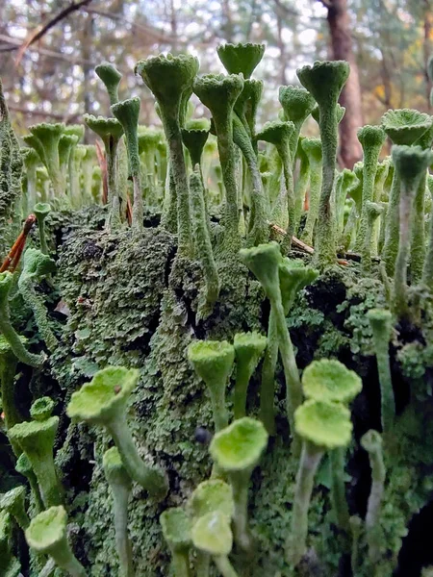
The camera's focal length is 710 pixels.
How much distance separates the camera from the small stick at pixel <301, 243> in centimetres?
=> Approx. 7.4cm.
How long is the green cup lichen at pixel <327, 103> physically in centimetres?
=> Approx. 1.9cm.
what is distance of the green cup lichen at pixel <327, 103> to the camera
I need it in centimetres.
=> Approx. 6.4cm.
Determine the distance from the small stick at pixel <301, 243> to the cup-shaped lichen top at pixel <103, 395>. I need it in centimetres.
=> Approx. 2.9cm.
